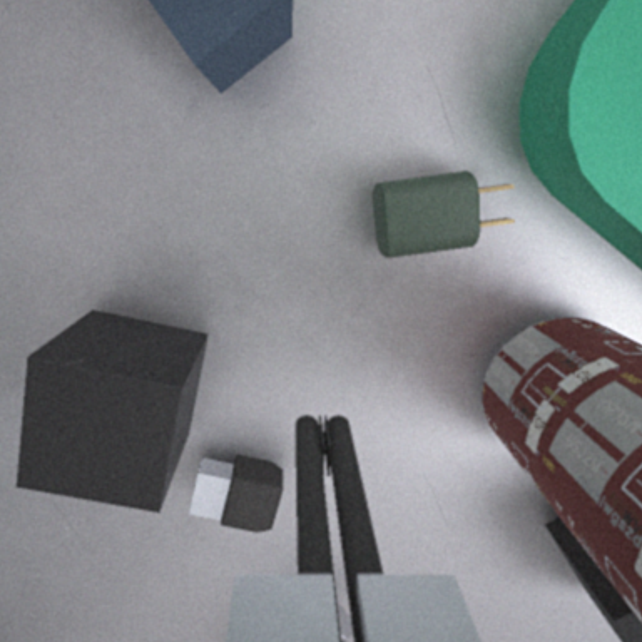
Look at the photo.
the plug at x=430, y=213 z-depth - 159 millimeters.
pixel x=341, y=188 z-depth - 174 millimeters.
the block at x=109, y=410 z-depth - 145 millimeters.
pixel x=94, y=363 z-depth - 143 millimeters.
pixel x=604, y=258 z-depth - 192 millimeters.
pixel x=204, y=378 z-depth - 197 millimeters.
pixel x=540, y=117 distance to camera - 157 millimeters.
